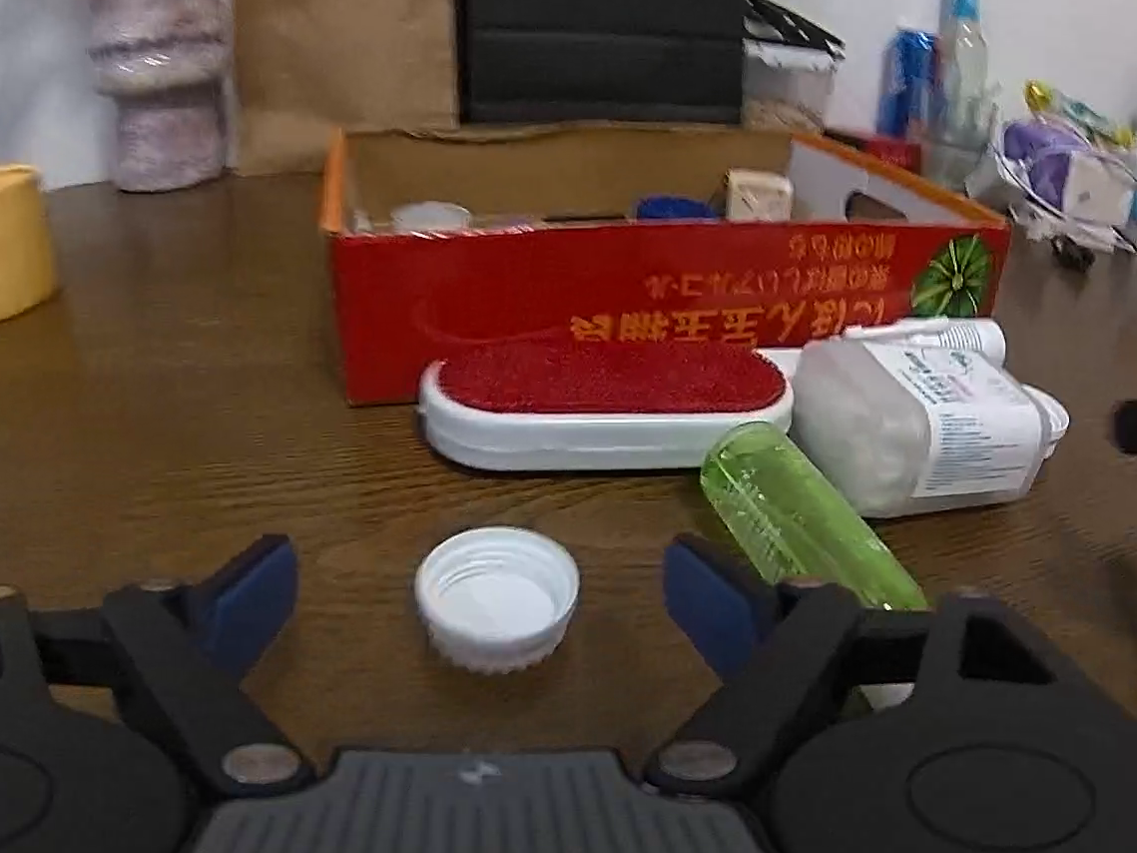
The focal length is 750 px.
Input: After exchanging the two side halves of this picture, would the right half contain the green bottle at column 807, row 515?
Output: no
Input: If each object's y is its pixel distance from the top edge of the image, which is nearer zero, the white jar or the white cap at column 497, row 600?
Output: the white jar
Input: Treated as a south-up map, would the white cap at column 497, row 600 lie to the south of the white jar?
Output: no
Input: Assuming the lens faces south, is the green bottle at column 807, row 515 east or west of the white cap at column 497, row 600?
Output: west
